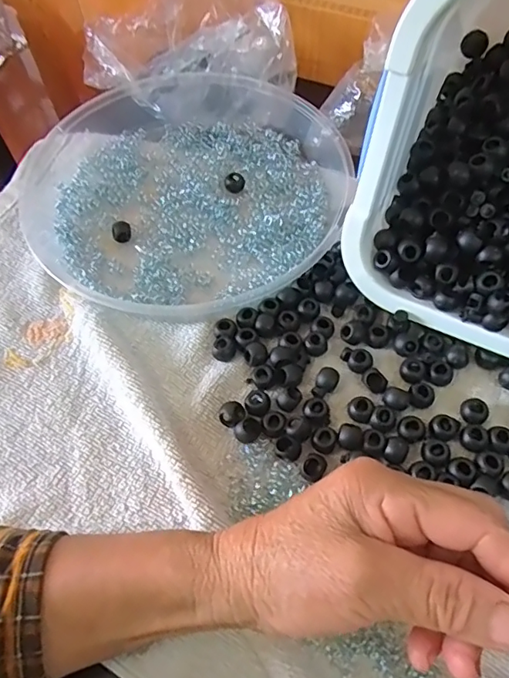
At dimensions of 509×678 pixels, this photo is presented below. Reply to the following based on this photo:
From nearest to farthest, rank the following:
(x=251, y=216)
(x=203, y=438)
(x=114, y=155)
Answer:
(x=203, y=438) < (x=251, y=216) < (x=114, y=155)

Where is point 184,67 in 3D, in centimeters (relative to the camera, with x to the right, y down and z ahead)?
(-6.1, -23.6, 44.6)

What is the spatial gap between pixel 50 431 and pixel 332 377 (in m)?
0.174

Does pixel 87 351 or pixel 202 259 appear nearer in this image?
pixel 87 351

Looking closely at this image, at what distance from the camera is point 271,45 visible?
0.452 m

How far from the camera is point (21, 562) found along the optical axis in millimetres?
218

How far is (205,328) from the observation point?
13.46 inches

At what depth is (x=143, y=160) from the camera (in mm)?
421

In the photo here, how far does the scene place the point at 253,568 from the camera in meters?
0.200

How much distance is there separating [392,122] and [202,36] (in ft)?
0.823

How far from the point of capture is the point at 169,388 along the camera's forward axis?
324 millimetres

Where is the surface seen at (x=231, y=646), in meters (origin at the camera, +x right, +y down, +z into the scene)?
(-0.011, 0.151, 0.252)

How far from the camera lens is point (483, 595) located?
0.181 m

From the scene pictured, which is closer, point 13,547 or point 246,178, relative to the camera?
point 13,547

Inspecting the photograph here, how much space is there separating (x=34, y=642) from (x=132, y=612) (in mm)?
42

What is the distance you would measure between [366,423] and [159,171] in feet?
0.856

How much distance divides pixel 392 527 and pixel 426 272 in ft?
0.571

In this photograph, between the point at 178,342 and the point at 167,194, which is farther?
the point at 167,194

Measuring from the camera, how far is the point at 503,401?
312 millimetres

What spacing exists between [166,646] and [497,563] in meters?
0.161

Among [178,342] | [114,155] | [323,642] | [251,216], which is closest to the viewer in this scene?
[323,642]

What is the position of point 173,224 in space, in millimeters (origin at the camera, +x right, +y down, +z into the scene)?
(-61, -86, 385)

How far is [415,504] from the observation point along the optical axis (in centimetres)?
19.4
